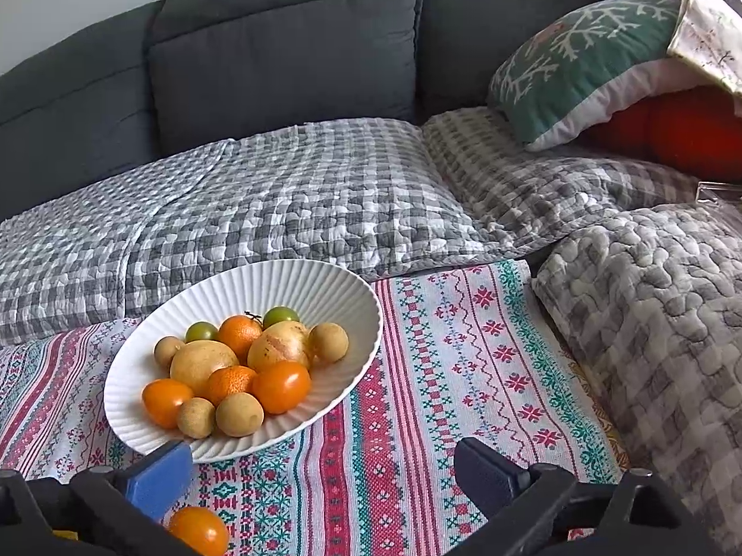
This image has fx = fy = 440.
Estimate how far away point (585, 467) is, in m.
0.21
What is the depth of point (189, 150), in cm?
81.7
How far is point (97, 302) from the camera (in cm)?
44.2
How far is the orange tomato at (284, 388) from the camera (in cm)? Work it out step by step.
True span ≈ 2.9 cm
Edges: (269, 366), (296, 406)
Span in pixels = √((296 - 269)² + (406 - 366)²) = 48 px
Depth = focal length × true span / span in pixels = 440 × 2.9 / 48 = 26.6 cm
